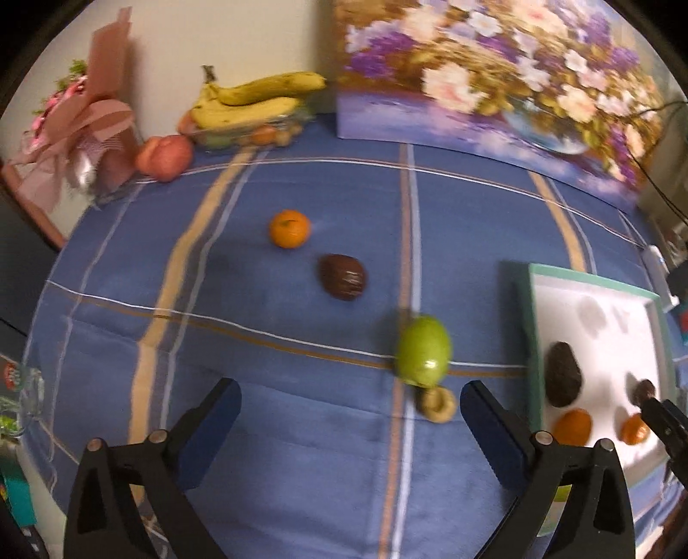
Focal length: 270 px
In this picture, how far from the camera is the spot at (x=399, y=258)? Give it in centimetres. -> Roughly 22.5 centimetres.
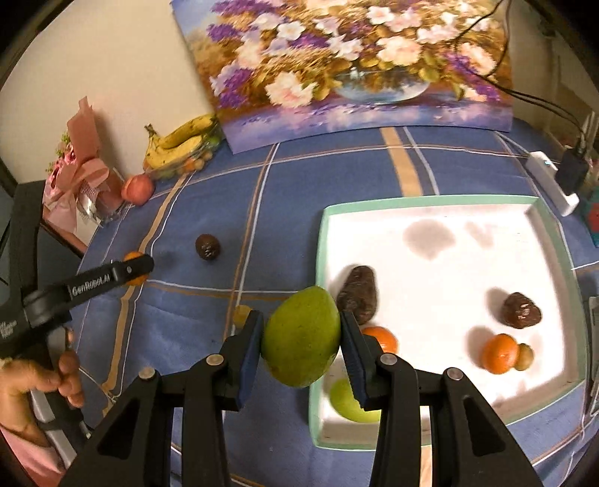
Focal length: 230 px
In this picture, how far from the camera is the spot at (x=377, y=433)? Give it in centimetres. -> Roughly 14.1 centimetres.
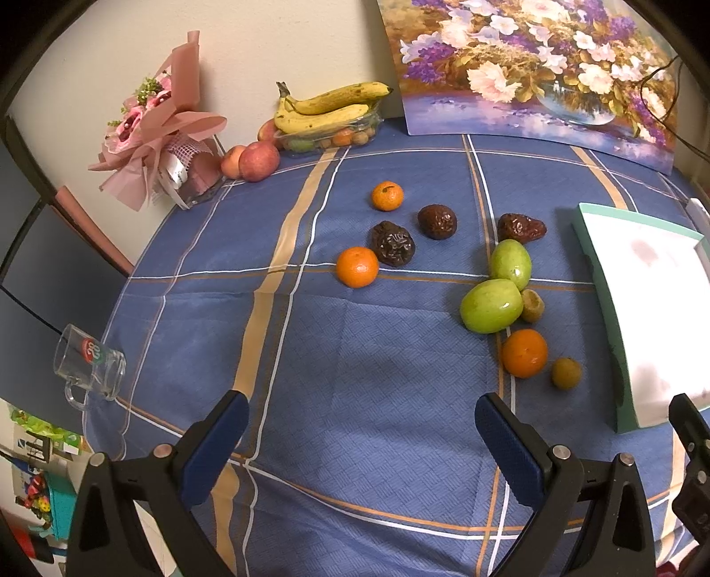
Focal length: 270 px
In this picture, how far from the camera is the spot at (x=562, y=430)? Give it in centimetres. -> Roughly 14.5 centimetres.
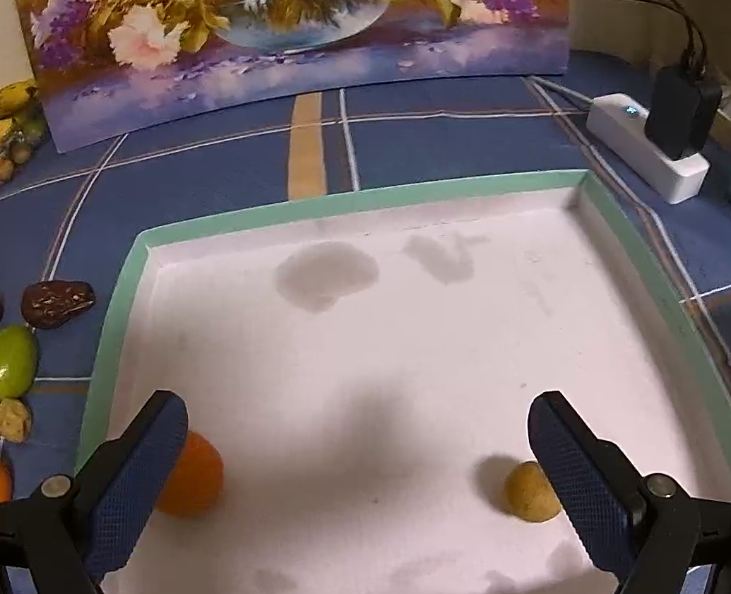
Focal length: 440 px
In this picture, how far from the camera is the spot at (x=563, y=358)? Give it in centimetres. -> Roughly 19.8 centimetres.
